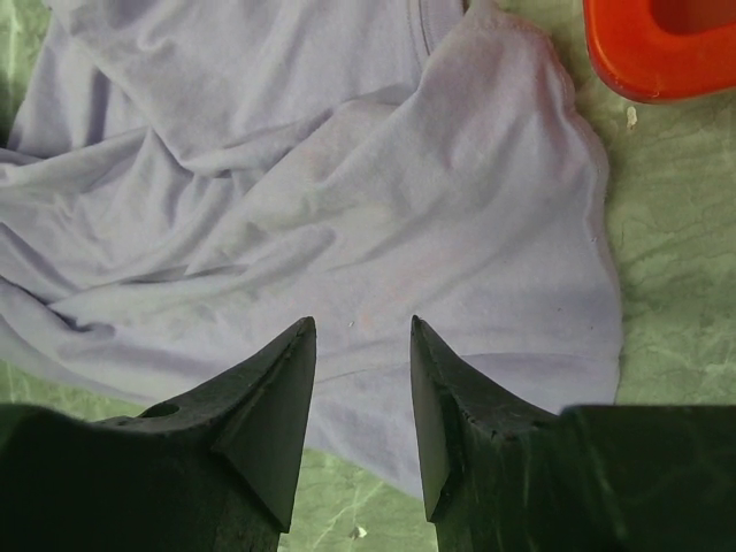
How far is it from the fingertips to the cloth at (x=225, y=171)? 15.4 cm.
